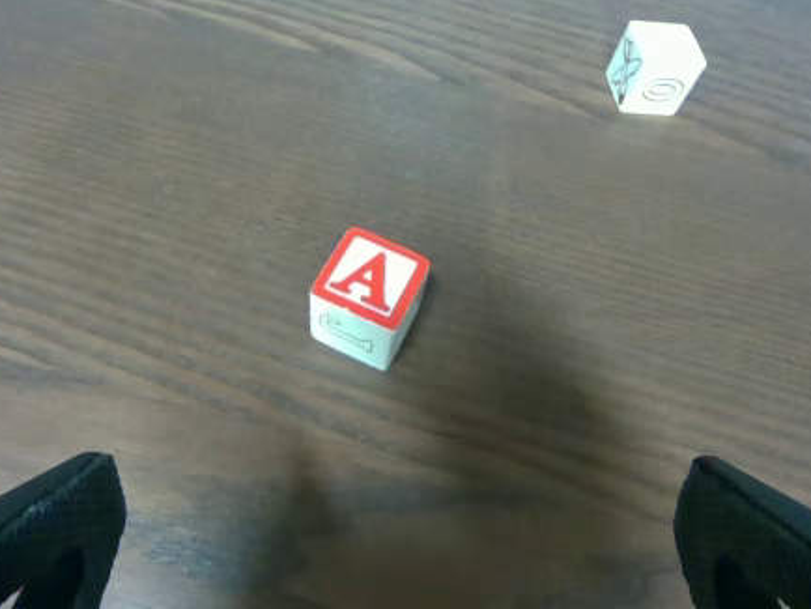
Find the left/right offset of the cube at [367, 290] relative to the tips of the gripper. Roughly 0.8 centimetres to the left for the cube at [367, 290].
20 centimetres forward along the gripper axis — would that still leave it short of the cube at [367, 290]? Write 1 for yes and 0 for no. 0
